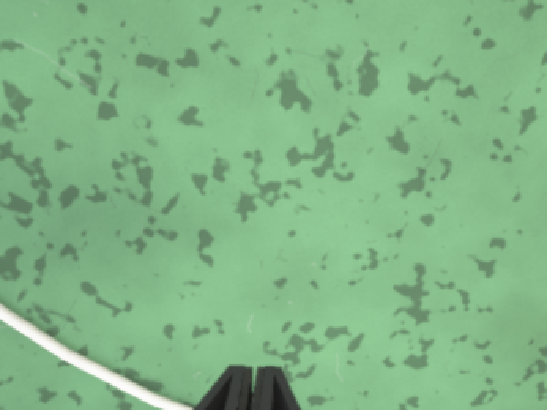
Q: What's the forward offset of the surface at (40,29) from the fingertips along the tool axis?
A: 8.8 centimetres.
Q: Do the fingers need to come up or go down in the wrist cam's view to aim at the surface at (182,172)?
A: Up.
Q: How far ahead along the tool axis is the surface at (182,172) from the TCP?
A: 9.1 centimetres.
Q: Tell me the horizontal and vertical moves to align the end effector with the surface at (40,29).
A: 8.1 centimetres left / 8.1 centimetres up.
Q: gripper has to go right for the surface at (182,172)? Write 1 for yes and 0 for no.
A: 0
